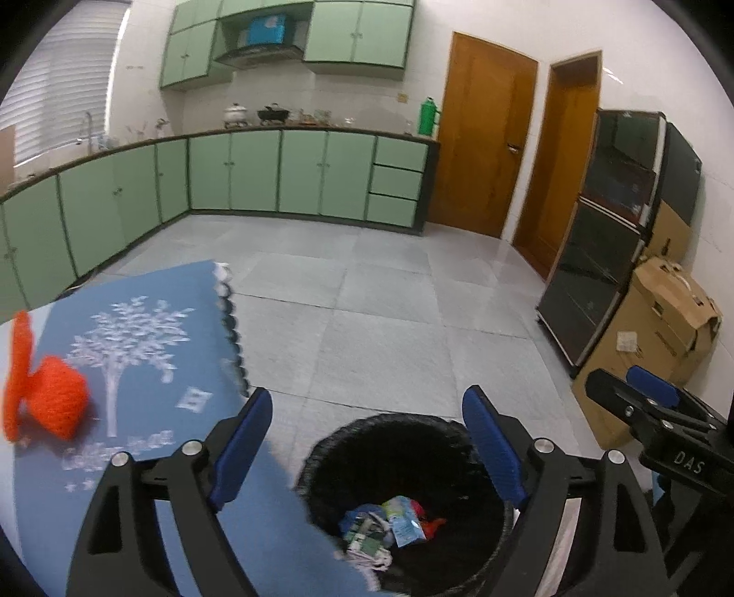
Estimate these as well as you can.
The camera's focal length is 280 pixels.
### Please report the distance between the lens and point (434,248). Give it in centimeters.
195.9

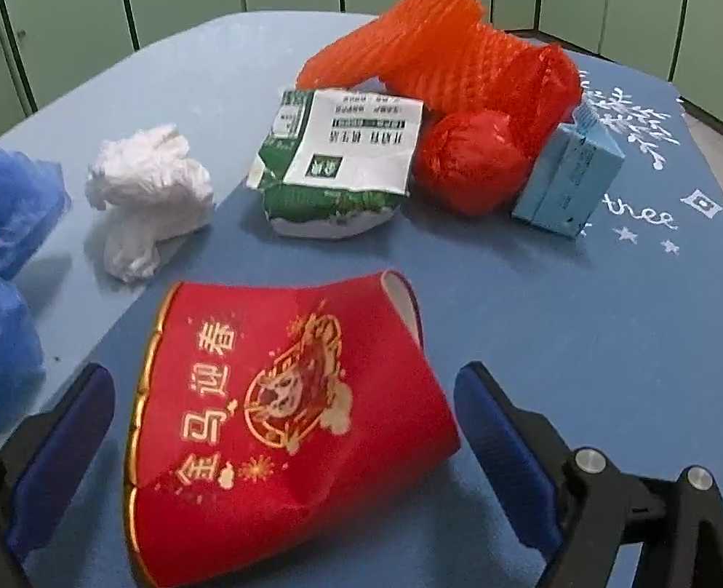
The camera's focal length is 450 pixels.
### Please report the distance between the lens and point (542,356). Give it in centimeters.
14.8

